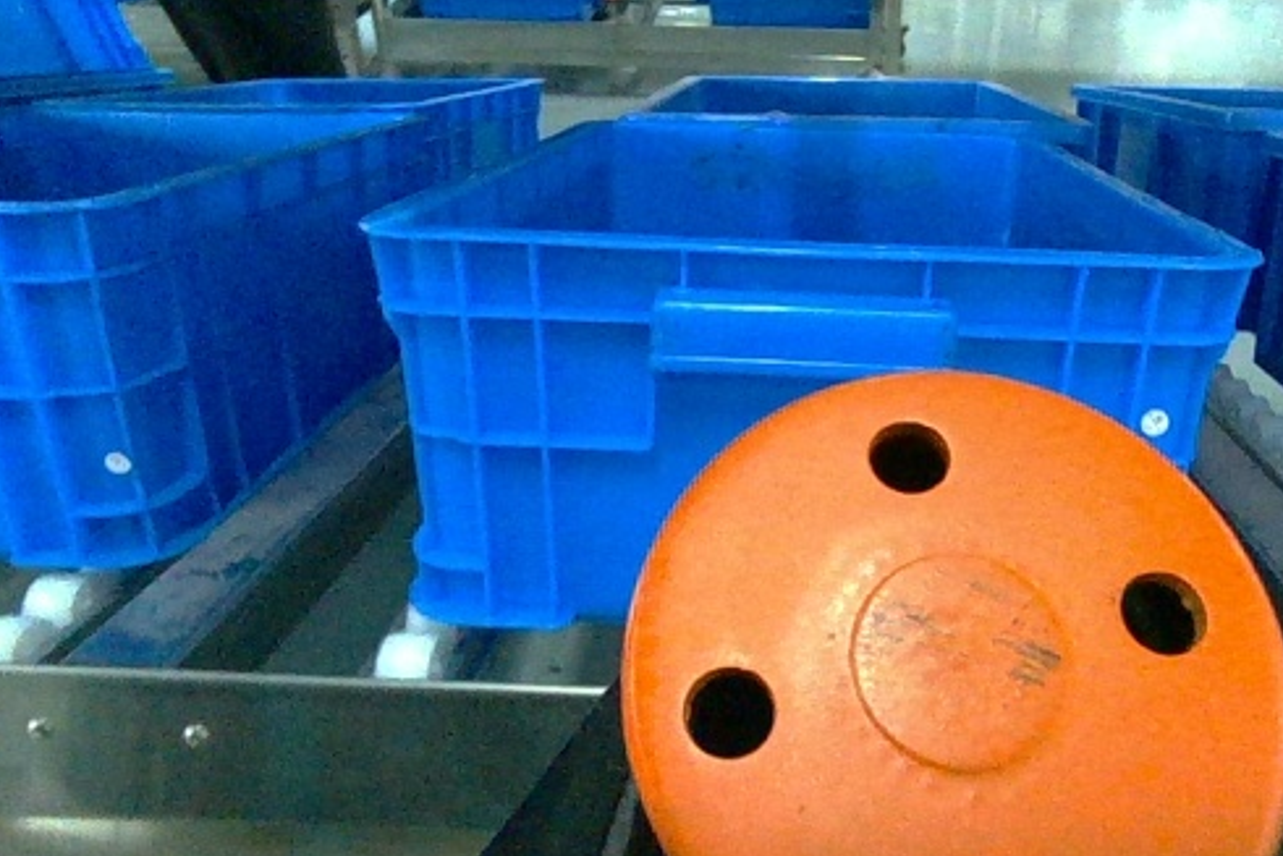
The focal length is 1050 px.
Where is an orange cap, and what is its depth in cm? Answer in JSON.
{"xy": [959, 692], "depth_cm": 6.5}
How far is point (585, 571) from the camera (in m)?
0.41
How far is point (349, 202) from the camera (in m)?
0.65
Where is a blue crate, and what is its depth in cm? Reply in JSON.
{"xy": [606, 304], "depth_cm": 36.0}
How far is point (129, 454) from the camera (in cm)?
43.9
